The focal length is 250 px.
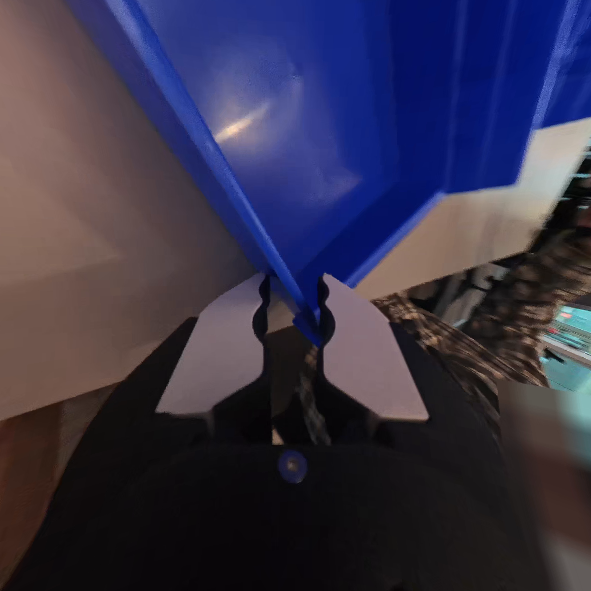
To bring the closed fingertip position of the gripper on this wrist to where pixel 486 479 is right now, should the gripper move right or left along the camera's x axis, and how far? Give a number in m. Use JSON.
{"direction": "right", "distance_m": 0.040}

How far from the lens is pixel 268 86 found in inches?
6.02

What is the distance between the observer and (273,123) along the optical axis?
164mm

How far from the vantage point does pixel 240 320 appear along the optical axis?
3.61 inches

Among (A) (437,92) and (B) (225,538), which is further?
(A) (437,92)

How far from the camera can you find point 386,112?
21.9cm

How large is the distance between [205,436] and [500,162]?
0.905ft

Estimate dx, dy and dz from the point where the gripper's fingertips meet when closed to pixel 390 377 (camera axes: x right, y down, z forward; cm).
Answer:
(2.9, 3.4, -7.1)

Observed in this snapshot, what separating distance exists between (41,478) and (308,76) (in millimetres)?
502

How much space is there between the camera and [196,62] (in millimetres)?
128

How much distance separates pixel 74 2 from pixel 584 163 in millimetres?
2526

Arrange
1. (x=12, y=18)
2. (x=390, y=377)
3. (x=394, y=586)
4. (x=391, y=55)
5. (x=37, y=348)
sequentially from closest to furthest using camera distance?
(x=394, y=586)
(x=390, y=377)
(x=12, y=18)
(x=37, y=348)
(x=391, y=55)

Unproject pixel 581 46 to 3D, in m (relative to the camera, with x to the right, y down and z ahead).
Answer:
(0.302, -0.264, 0.262)

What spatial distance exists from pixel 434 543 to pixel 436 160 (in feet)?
0.900

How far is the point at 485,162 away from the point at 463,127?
3.5 centimetres

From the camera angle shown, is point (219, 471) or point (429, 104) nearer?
point (219, 471)

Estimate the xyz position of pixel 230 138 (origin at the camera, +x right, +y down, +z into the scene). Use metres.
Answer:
(-0.040, -0.097, 0.152)

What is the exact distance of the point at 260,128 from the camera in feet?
0.530

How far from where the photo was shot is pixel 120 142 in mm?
126

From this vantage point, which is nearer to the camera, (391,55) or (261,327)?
(261,327)

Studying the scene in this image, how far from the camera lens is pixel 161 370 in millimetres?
72

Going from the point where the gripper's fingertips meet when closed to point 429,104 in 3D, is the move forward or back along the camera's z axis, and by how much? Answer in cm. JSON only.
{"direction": "forward", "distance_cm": 6.3}

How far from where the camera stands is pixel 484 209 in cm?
44.9

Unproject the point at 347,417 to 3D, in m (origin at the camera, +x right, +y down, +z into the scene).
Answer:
(0.014, 0.034, 0.069)

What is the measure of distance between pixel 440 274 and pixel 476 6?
0.369 m

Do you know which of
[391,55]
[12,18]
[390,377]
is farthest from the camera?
[391,55]

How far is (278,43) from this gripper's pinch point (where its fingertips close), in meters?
0.139
